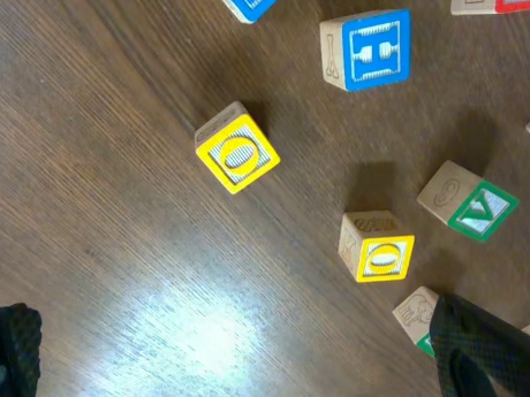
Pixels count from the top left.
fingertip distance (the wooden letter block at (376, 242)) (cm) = 13.9
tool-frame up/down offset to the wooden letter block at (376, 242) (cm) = down by 4.4
